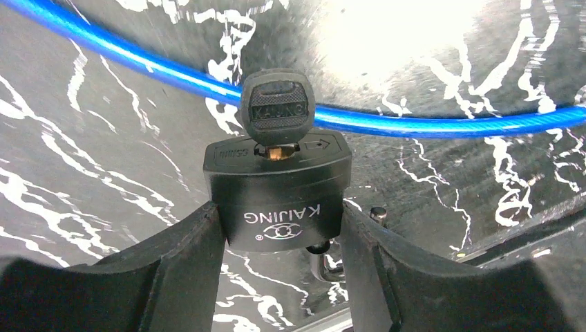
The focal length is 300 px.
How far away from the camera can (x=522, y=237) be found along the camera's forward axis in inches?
9.68

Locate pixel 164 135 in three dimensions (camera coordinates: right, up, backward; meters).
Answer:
(-0.074, 0.020, -0.181)

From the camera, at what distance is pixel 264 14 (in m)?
0.149

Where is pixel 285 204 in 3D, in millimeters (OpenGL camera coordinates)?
(-1, -14, -120)

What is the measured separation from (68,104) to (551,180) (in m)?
0.322

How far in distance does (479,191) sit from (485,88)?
3.11 inches

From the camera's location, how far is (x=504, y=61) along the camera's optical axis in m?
0.168

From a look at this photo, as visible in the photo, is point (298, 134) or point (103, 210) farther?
point (103, 210)

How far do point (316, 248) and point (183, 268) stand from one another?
0.078 m

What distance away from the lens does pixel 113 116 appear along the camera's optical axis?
6.81 inches

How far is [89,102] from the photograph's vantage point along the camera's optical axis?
0.550 ft

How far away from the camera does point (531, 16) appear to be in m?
0.156

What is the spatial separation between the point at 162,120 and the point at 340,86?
10.6 centimetres

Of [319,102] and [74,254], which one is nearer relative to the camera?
[319,102]

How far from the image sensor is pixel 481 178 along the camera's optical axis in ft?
0.689

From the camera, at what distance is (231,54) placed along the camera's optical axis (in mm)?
159

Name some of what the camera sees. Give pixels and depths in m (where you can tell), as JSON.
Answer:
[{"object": "padlock", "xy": [276, 187], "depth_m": 0.115}, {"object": "key", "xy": [277, 111], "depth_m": 0.107}, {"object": "glossy blue cable", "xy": [449, 124]}]

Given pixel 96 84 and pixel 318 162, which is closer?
pixel 318 162
